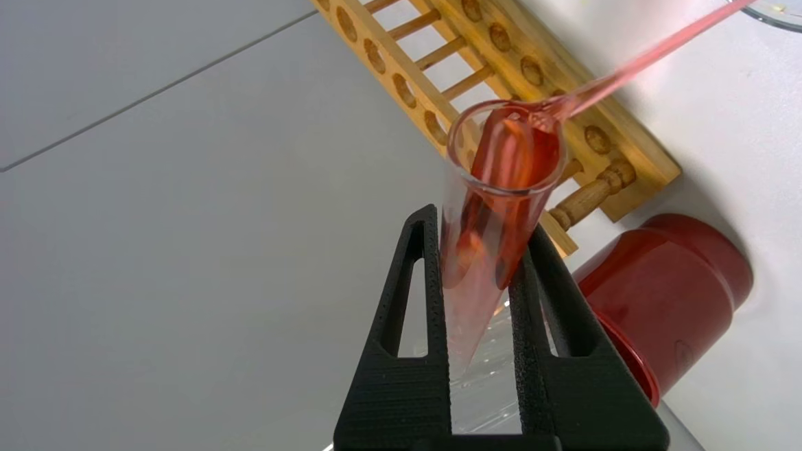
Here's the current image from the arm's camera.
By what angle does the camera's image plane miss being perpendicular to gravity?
78 deg
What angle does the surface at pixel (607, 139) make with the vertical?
83 deg
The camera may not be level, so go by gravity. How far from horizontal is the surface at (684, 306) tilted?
87 deg
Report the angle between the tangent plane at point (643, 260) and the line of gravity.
4 deg
